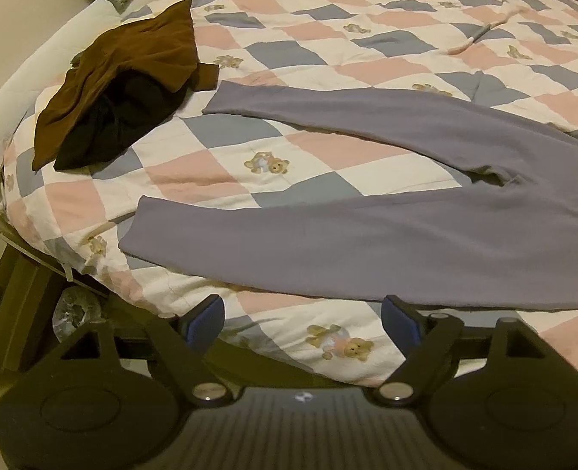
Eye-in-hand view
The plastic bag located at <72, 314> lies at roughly 94.7 cm from the camera.
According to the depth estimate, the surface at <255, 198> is 48.2 cm from the camera.
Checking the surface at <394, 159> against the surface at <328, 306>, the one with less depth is the surface at <328, 306>.
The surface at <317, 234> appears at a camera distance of 41.5 cm.
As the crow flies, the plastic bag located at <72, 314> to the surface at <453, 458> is 124.8 cm.
